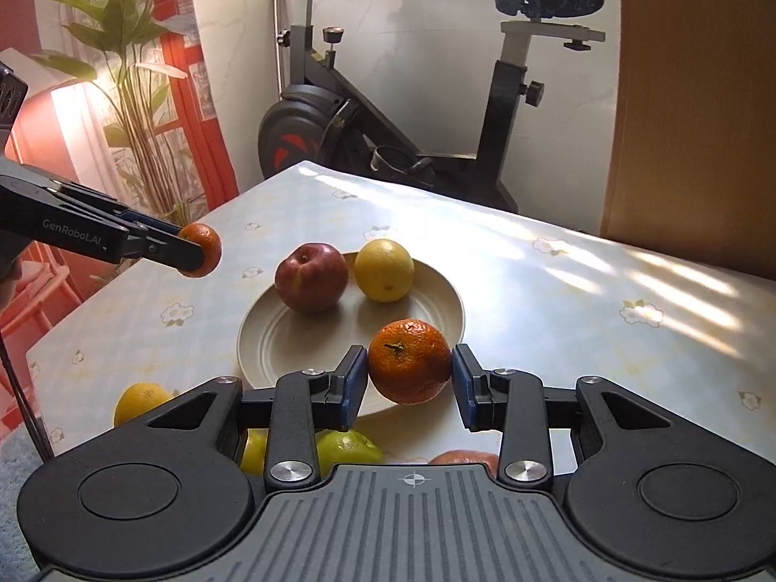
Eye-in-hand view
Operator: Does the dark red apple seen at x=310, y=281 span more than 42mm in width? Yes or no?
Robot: yes
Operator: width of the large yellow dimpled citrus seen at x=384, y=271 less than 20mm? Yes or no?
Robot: no
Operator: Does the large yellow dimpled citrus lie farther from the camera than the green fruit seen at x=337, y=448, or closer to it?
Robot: farther
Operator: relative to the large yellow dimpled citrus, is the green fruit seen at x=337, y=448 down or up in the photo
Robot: down
